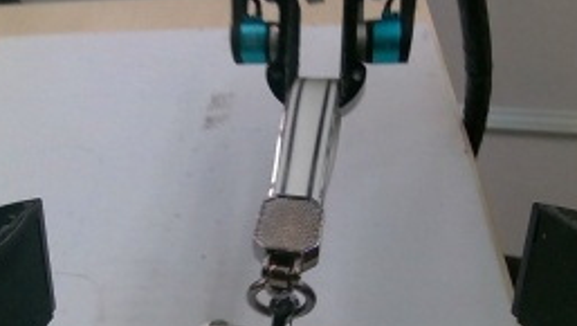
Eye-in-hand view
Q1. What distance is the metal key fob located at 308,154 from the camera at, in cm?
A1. 15.1 centimetres

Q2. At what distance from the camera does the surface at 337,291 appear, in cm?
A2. 31.9 centimetres

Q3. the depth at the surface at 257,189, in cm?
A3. 38.2 centimetres

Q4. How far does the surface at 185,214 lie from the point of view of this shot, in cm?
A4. 36.5 centimetres

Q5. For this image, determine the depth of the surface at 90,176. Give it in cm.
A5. 39.6 centimetres

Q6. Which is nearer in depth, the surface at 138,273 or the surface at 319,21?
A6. The surface at 138,273

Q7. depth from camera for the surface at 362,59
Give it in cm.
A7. 17.6 centimetres

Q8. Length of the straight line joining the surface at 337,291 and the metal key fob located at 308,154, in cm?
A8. 19.0 centimetres

